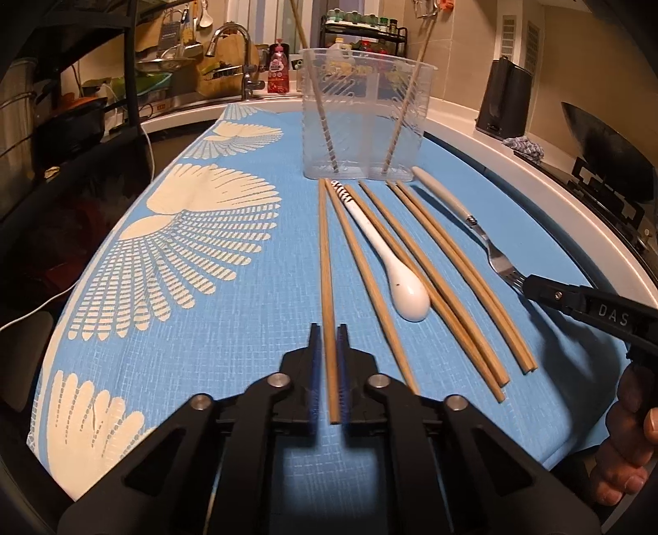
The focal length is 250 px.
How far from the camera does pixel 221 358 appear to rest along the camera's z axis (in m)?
0.12

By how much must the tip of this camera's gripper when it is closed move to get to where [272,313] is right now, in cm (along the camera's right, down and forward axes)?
(-3.2, -0.9, 0.9)

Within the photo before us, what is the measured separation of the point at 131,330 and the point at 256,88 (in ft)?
3.69

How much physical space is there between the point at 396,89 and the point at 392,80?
0.01 metres

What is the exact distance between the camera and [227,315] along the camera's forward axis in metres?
0.14

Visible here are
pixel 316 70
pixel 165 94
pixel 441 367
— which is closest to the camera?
pixel 441 367

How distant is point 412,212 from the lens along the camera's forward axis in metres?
0.23

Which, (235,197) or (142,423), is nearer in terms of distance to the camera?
(142,423)

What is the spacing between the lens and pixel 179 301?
137 millimetres

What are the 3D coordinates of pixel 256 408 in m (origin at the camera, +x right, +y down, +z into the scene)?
(-0.021, 0.040, 0.062)

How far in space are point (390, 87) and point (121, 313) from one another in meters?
0.32

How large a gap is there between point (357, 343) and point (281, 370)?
0.180 ft

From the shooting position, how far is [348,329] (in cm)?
13.5

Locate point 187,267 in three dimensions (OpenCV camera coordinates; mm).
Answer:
(-101, -1, 160)

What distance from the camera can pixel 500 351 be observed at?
12.2 cm

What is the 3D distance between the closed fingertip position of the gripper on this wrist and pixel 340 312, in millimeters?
17

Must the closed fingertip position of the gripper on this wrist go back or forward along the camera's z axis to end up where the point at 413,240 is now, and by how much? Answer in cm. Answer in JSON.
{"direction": "forward", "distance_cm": 6.0}

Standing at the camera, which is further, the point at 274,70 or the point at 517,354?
the point at 274,70

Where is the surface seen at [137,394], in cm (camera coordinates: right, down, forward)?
(-9.7, 6.4, 8.9)

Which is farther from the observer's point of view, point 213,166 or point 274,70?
point 274,70

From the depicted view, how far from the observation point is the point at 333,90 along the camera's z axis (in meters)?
0.22

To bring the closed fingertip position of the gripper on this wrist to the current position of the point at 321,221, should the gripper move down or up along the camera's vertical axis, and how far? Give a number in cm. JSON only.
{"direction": "up", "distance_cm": 7.4}

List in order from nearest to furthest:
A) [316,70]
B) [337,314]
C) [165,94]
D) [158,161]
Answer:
[337,314] < [316,70] < [158,161] < [165,94]

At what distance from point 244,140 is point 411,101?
0.30m

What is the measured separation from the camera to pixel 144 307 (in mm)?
128

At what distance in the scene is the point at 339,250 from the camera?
7.30 inches

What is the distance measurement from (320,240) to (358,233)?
0.03 meters
